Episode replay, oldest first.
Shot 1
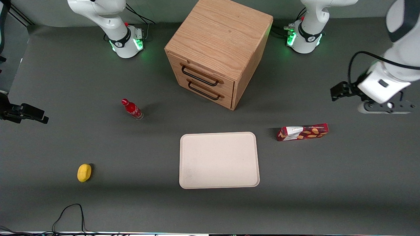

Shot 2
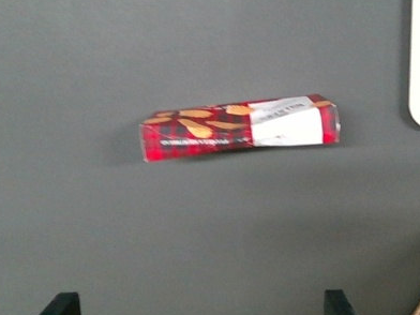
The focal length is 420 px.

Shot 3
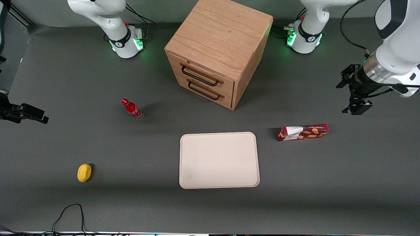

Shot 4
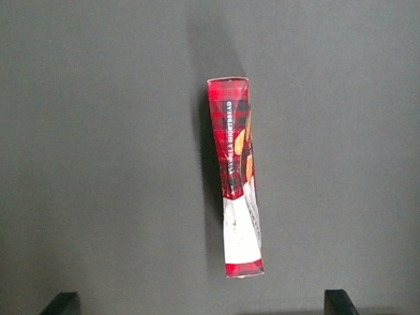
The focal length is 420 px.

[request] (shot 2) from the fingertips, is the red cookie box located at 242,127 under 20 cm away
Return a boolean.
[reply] false
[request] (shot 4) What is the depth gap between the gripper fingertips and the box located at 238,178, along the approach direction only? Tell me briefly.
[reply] 25.9 cm or so.
